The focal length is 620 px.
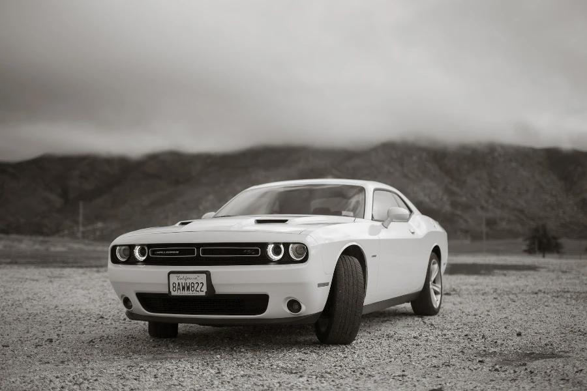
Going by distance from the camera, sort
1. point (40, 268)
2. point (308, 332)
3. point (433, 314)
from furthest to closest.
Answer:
point (40, 268) > point (433, 314) > point (308, 332)

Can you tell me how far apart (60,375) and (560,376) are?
3.26 metres

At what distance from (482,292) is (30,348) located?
815 centimetres

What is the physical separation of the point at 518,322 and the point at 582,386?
3.26 m

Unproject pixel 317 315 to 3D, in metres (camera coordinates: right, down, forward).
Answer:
(0.18, 0.92, 4.79)

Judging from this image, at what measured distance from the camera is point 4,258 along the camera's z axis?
96.9 feet

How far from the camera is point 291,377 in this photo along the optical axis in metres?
4.04

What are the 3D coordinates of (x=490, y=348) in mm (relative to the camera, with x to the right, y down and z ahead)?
(1638, 1275, 5141)

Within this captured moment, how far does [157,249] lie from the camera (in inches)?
198

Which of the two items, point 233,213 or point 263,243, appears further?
point 233,213

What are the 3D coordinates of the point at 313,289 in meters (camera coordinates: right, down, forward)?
(0.15, 0.71, 4.64)

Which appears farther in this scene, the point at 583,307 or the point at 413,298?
the point at 583,307

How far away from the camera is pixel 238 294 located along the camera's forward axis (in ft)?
15.4

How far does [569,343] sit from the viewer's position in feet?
17.5

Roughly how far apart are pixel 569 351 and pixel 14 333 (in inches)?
203

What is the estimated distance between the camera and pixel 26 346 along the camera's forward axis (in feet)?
17.6

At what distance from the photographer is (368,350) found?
504 cm

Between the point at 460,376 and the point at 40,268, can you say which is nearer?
the point at 460,376

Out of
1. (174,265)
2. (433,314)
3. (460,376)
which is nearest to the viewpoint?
(460,376)

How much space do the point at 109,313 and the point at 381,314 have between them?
346cm

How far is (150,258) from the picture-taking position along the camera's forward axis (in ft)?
16.7

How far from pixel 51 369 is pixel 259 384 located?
1541mm

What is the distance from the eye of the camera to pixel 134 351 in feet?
16.7
